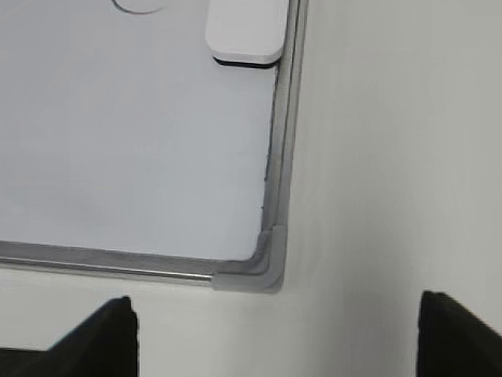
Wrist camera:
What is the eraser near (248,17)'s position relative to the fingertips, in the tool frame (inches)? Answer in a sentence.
Getting the fingertips onto the eraser near (248,17) requires moving 0.6 in to the left, 1.8 in up and 13.8 in forward.
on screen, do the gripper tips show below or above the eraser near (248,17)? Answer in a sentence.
The gripper tips appear below the eraser near (248,17) in the photo.
